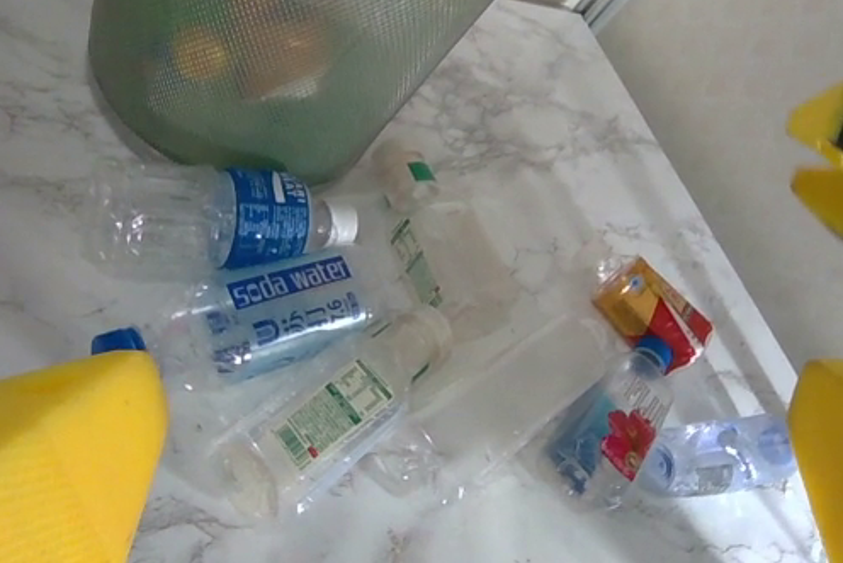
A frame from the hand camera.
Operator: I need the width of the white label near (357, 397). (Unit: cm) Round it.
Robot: I'd put it at 3 centimetres.
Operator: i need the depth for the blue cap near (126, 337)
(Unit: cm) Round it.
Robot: Around 34 centimetres.
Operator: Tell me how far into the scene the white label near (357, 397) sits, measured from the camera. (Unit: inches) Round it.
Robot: I'd say 14 inches.
